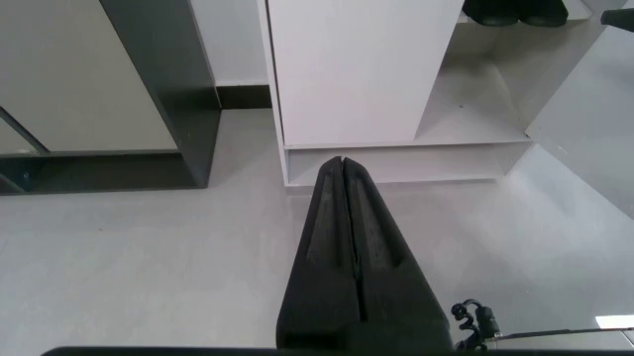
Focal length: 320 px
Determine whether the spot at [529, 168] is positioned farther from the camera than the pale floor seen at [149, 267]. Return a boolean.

True

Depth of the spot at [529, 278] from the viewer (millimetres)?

Roughly 608 millimetres.

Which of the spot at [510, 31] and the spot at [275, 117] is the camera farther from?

The spot at [510, 31].

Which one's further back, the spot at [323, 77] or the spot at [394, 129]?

The spot at [394, 129].

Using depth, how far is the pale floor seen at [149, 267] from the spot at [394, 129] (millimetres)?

Roughly 521 millimetres.

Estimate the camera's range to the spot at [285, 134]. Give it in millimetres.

Roughly 569 millimetres.

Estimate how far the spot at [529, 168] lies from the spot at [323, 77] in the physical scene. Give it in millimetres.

Roughly 541 millimetres.

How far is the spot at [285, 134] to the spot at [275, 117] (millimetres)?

Roughly 45 millimetres.

